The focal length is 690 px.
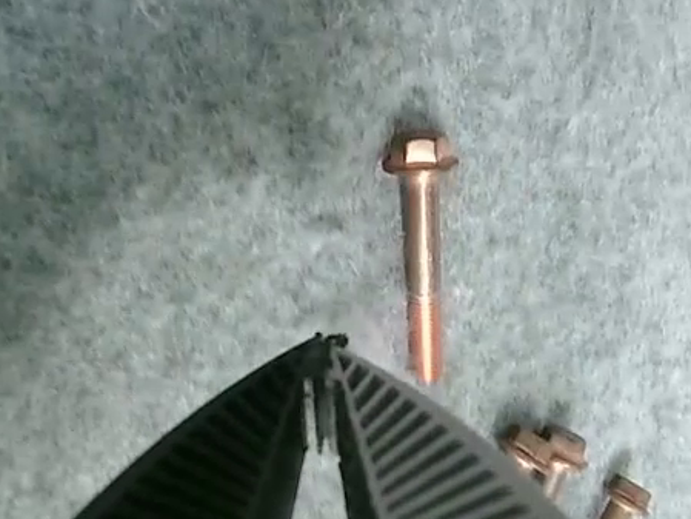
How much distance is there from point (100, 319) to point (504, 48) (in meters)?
0.13

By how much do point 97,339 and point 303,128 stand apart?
68 mm

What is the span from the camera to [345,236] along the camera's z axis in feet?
0.59

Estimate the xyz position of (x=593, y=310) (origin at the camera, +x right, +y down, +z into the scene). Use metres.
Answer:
(0.086, 0.018, 0.242)

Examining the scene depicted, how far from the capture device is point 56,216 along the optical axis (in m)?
0.14

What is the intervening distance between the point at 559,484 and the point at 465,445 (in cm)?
16.0

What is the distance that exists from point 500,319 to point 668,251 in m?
0.09

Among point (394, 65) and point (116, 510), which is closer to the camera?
point (116, 510)

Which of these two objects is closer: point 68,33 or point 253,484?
point 253,484

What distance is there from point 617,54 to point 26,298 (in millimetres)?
191

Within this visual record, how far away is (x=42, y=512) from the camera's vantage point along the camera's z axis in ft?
0.49

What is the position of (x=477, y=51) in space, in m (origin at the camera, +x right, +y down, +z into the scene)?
(0.037, -0.058, 0.193)

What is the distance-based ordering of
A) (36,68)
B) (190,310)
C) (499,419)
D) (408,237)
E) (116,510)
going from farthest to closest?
(499,419)
(408,237)
(190,310)
(36,68)
(116,510)

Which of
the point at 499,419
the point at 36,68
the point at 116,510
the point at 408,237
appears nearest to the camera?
the point at 116,510

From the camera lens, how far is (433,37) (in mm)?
183

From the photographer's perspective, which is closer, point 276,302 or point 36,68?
point 36,68

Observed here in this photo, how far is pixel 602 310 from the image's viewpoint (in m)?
0.24

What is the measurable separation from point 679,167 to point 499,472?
20.2 cm

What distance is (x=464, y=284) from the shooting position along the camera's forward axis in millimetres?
205

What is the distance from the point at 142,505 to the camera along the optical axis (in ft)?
0.30

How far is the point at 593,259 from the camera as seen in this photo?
237mm

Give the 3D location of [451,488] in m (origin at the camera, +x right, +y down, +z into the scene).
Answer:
(0.014, 0.030, 0.093)

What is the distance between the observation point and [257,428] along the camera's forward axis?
108 mm
